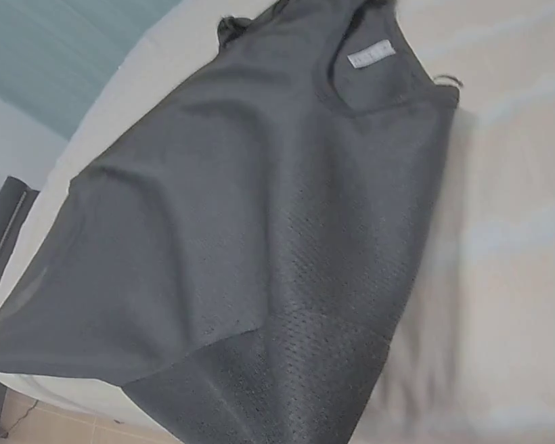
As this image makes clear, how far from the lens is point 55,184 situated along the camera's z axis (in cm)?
87.6

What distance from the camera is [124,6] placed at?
1618 mm

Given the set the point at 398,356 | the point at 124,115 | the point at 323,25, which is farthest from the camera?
the point at 124,115

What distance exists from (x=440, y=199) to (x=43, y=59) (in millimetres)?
2464

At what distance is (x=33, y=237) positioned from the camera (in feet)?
2.419

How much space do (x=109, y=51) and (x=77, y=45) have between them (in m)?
0.200

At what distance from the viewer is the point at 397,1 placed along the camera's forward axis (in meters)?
0.284

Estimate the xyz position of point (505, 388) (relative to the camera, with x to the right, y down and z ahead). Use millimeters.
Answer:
(84, 57, 103)

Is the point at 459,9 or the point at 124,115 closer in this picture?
the point at 459,9

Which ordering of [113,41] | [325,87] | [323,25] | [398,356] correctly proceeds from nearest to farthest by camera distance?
[398,356]
[325,87]
[323,25]
[113,41]

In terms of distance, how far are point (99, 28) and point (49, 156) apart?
104.8 centimetres

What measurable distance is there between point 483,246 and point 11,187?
2.597m

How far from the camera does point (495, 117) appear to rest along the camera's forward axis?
0.164m

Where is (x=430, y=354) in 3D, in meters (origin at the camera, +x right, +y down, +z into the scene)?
(0.060, 0.050, 0.122)

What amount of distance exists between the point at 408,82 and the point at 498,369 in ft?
0.566

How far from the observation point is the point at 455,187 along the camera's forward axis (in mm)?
155

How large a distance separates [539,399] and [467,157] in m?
0.114

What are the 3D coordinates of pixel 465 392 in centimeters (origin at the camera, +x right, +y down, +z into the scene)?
(7.2, 6.2, 11.2)

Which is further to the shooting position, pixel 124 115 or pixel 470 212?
pixel 124 115

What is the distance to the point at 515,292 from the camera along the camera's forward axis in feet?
0.371

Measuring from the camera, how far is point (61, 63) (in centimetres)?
190.6

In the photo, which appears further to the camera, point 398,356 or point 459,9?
point 459,9

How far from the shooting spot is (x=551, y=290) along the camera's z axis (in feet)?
0.347
